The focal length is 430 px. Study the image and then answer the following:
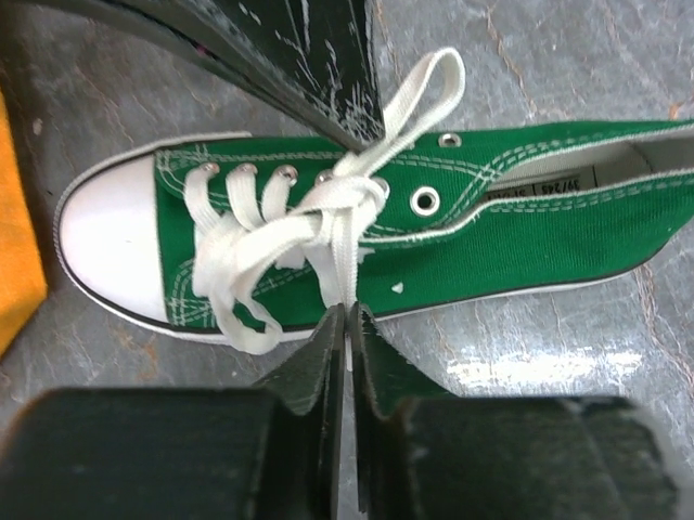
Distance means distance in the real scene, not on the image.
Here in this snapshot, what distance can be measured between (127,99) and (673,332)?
0.936 feet

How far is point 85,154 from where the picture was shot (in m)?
0.220

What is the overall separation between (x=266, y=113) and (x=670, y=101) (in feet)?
0.611

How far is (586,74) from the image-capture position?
0.193 meters

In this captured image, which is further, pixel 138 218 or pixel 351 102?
pixel 138 218

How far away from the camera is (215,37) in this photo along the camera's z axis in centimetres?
9.2

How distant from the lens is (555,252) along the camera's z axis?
0.508ft

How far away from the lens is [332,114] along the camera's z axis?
0.396ft

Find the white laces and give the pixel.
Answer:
[325, 217]

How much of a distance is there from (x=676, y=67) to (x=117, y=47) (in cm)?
27.0

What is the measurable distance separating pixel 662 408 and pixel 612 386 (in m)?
0.023

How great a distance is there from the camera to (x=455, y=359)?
0.644 ft

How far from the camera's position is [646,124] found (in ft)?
0.435

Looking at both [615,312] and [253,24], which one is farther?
[615,312]

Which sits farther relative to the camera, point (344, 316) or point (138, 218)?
point (138, 218)

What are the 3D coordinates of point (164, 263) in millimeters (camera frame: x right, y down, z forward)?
(-76, 1, 170)

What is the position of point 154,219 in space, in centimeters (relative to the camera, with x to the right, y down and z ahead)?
(-7.9, -1.7, 16.8)

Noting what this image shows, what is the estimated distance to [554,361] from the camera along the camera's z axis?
19.1 centimetres
